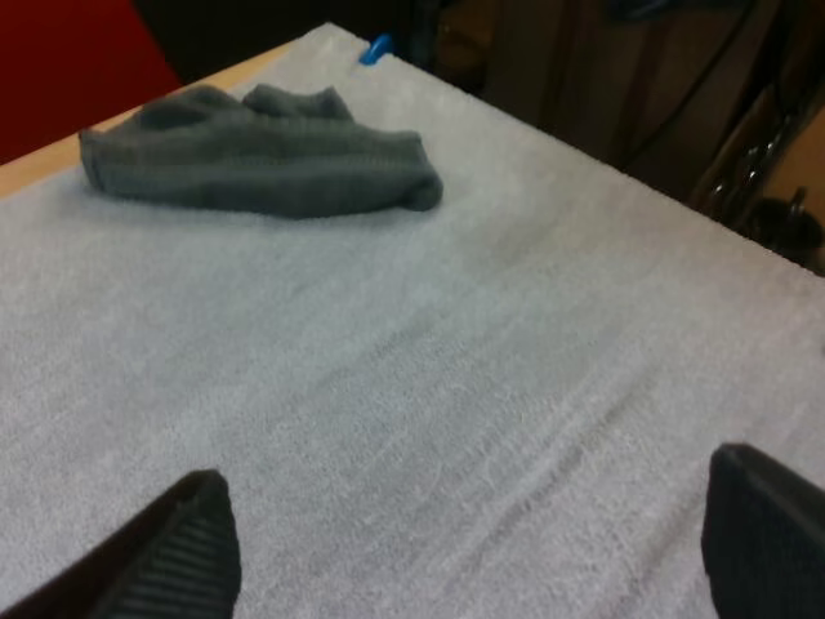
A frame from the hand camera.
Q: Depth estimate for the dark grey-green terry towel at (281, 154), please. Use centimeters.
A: About 61cm
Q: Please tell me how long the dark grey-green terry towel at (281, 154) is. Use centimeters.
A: About 26cm
